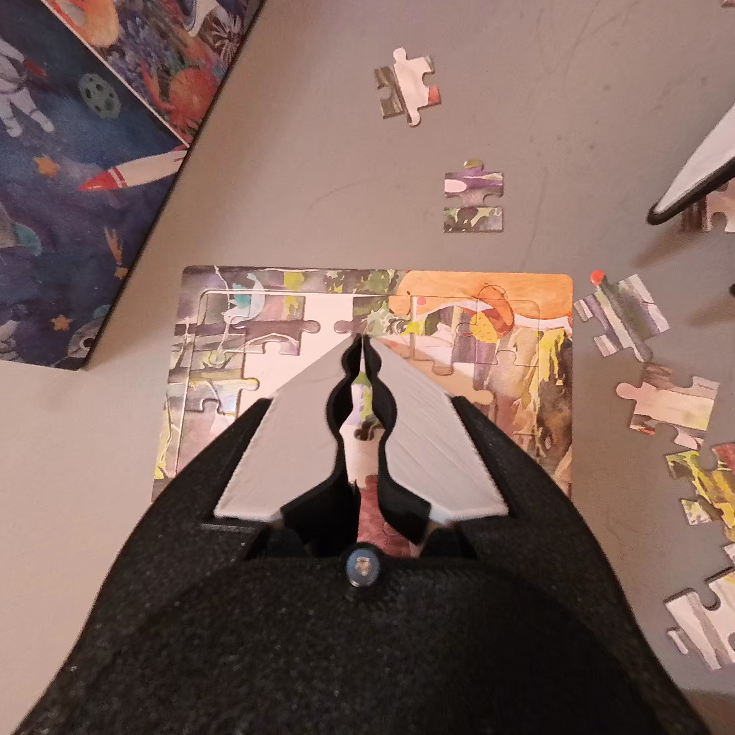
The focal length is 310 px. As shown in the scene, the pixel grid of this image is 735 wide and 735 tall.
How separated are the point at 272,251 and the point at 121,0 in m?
0.125

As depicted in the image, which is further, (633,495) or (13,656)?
(13,656)

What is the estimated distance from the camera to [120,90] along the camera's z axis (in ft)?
0.508

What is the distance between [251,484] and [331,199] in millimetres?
165

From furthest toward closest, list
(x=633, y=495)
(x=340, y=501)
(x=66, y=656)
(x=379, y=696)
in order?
(x=66, y=656) → (x=633, y=495) → (x=340, y=501) → (x=379, y=696)

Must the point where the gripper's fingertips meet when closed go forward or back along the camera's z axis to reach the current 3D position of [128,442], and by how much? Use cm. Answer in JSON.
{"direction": "forward", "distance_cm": 2.3}

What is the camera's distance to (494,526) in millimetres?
62

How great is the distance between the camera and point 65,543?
0.173 m

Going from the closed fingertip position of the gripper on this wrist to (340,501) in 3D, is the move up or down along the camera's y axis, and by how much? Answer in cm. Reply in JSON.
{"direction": "down", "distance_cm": 4.6}

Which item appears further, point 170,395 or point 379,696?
point 170,395

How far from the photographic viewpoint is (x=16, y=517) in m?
0.178

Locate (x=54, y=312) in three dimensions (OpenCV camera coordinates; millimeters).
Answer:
(-165, -29, 162)

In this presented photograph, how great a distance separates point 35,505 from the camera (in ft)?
0.582

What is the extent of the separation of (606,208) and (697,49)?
0.100 metres

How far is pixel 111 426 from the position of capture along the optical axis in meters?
0.178

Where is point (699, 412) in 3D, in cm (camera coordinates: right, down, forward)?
(15.6, 2.1, 14.5)

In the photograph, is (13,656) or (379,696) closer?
(379,696)

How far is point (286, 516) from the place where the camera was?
0.208ft

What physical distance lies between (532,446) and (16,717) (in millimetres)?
307

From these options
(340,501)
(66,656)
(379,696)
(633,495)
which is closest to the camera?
(379,696)

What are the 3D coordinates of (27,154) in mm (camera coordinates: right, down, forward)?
(-150, -94, 136)

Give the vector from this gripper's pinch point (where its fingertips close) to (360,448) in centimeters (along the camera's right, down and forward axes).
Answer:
(-0.4, 5.6, 0.8)

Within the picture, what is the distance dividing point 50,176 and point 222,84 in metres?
0.118

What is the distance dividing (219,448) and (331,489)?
0.032m

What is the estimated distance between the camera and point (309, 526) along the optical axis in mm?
69

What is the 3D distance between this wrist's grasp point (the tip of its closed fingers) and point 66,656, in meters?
0.237

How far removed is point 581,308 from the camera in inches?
6.16
